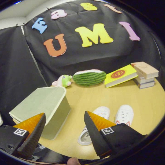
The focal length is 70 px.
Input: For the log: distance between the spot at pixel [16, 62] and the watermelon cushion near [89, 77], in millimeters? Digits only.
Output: 944
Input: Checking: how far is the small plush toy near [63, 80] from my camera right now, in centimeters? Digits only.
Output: 68.4
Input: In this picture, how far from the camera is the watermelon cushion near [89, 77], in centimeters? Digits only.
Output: 58.9
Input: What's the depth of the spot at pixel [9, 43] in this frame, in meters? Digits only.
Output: 0.466
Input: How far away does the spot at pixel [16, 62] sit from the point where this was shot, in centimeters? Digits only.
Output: 64.8
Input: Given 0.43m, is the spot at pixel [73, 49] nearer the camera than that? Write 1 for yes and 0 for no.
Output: 0
